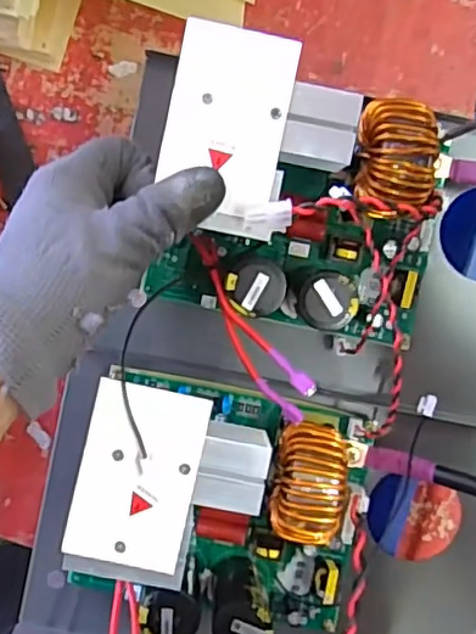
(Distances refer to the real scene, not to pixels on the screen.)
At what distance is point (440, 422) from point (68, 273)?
0.242 meters

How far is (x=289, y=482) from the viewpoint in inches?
12.98

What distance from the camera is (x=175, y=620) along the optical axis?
0.333 metres

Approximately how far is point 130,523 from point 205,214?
143 millimetres

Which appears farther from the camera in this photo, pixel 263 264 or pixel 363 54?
pixel 363 54

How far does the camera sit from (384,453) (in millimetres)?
378

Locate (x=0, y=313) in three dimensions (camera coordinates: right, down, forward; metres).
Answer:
(-0.088, -0.001, 0.250)

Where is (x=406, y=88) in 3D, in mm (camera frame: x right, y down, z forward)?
(115, -157, 463)

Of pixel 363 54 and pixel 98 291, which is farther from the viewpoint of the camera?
pixel 363 54

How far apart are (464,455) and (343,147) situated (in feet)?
0.653

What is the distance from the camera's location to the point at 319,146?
11.95 inches

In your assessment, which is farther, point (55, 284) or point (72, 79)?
point (72, 79)

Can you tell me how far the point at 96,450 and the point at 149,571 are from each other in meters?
0.060

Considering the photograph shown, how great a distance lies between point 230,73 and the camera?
296 mm

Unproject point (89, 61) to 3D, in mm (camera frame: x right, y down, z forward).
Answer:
(-101, -174, 452)

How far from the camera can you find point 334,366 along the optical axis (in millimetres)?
386

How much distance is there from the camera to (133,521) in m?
0.311

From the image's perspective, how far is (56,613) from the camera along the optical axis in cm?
39.2

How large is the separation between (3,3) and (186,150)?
15.7cm

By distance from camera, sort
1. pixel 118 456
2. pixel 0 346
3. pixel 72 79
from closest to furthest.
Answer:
pixel 0 346, pixel 118 456, pixel 72 79

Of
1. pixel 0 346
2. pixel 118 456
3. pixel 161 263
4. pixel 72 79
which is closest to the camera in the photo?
pixel 0 346

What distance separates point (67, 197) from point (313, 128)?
0.112 m

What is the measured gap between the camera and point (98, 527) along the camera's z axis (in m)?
0.310
